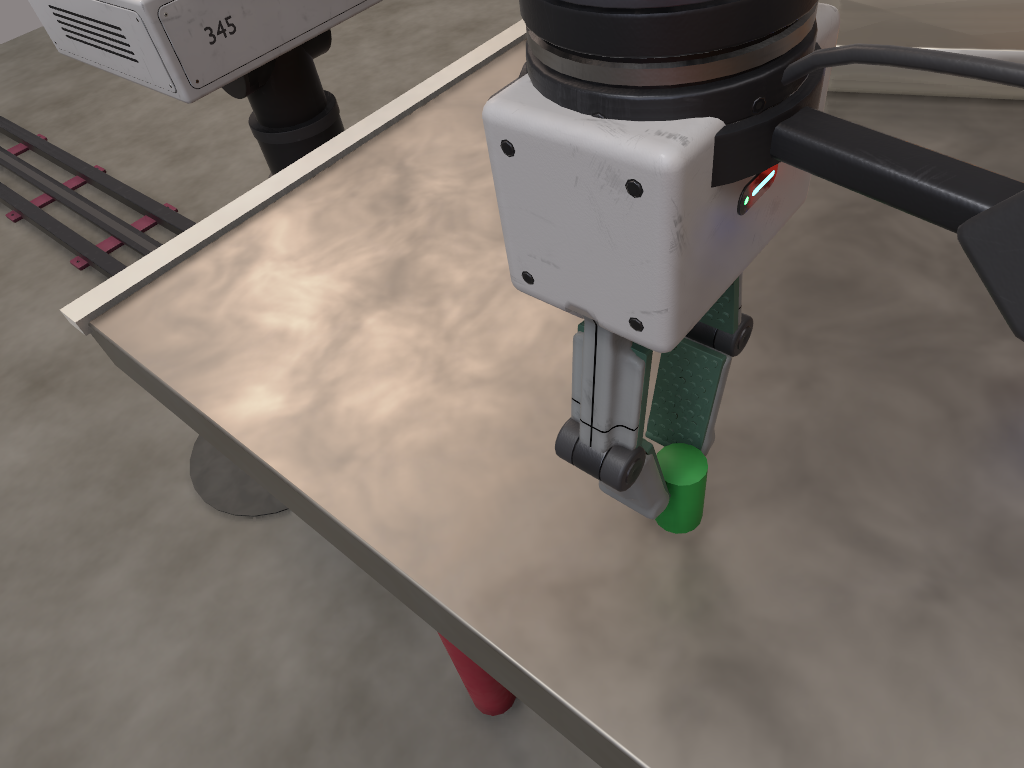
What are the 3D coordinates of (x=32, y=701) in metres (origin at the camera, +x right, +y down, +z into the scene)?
(-0.766, 0.507, 1.153)

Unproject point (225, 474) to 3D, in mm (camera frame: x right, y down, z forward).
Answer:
(-558, 176, 1408)

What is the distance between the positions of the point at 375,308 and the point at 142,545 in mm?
1127

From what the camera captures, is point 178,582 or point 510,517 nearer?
point 510,517

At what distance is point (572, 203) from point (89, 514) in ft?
4.970

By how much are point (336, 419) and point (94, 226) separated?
213.6 centimetres

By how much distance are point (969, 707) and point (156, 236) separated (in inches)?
86.56

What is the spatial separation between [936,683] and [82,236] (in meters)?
2.370

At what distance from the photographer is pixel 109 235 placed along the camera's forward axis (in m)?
2.078

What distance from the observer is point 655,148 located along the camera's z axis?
14.0 centimetres

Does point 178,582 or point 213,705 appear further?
point 178,582

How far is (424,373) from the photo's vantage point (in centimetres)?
39.3

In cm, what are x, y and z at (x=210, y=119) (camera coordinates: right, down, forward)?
(-104.5, -91.6, 250.3)

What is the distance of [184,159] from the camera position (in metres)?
2.330

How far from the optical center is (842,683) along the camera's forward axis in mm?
259

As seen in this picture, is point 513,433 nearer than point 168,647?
Yes

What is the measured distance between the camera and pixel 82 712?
3.706 ft

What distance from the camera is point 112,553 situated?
1326 millimetres

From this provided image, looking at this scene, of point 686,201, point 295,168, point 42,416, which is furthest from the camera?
point 42,416

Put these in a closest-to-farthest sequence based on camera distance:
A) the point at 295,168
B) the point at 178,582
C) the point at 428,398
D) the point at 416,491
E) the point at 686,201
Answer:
1. the point at 686,201
2. the point at 416,491
3. the point at 428,398
4. the point at 295,168
5. the point at 178,582

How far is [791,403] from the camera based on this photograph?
0.346m

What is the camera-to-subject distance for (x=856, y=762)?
0.242 metres

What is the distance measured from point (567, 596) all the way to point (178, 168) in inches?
94.48
